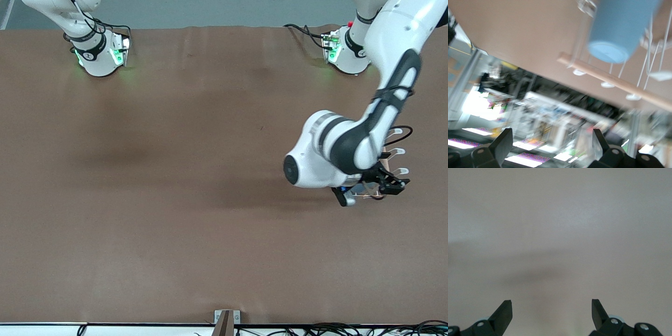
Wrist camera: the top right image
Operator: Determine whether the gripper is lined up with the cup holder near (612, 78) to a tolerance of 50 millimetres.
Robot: nope
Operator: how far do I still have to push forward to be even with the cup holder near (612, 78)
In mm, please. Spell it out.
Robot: forty-four millimetres
